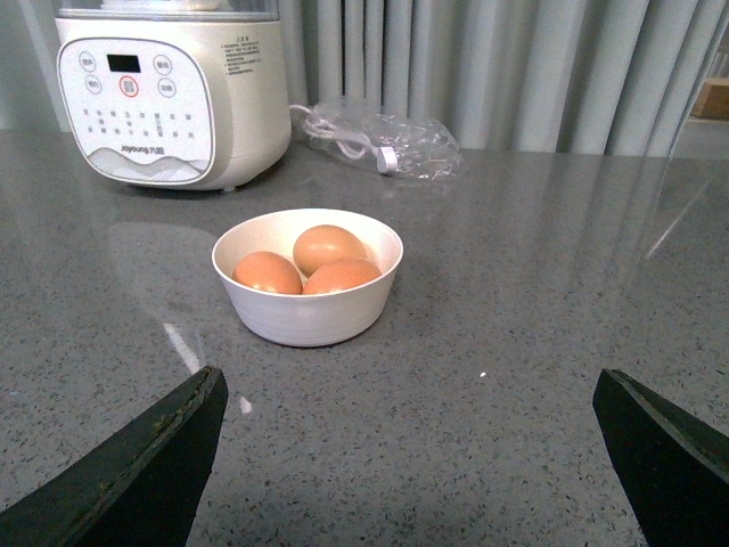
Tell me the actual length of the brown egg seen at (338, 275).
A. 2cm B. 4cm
B
